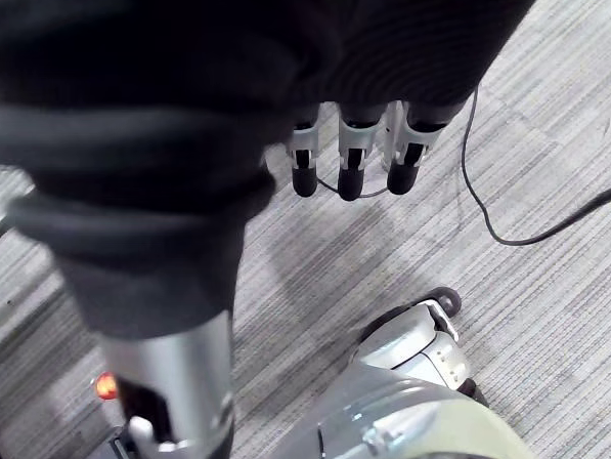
The spot at pixel column 430, row 48 and the spot at pixel column 318, row 367: distance, in centimetres? Format: JSON
Answer: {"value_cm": 55.6}
The spot at pixel column 70, row 255 and the spot at pixel column 379, row 43: distance, in centimetres? Format: JSON
Answer: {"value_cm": 8.2}
The spot at pixel column 515, row 191 and the spot at pixel column 489, row 205: distance, in centimetres? Format: JSON
Answer: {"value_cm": 5.3}
